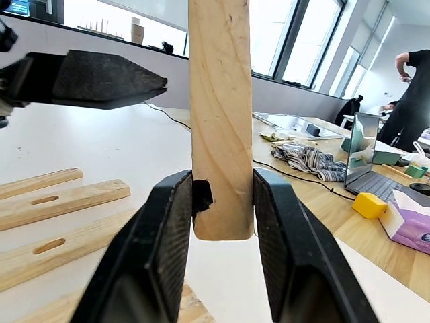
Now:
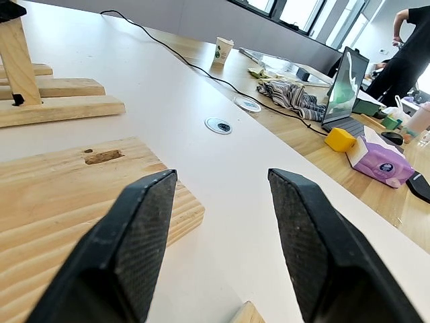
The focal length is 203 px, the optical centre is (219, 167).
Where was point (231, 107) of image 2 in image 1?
hidden
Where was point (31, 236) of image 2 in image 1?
out of view
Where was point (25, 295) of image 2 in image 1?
out of view
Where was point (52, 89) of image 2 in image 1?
[82, 199]
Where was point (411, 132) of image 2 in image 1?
out of view
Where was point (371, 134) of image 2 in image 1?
[403, 198]
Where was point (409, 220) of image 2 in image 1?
out of view
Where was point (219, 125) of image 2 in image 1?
hidden
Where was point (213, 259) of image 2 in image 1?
out of view
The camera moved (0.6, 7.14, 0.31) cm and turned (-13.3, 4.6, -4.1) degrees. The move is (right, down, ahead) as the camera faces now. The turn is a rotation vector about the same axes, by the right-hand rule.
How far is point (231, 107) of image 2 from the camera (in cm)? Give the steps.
Same point in image 1: hidden, so can't triangulate
Depth by eye ≈ 50.3 cm
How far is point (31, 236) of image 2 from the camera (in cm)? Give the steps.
Same point in image 1: out of view, so can't triangulate
Depth by eye ≈ 14.1 cm
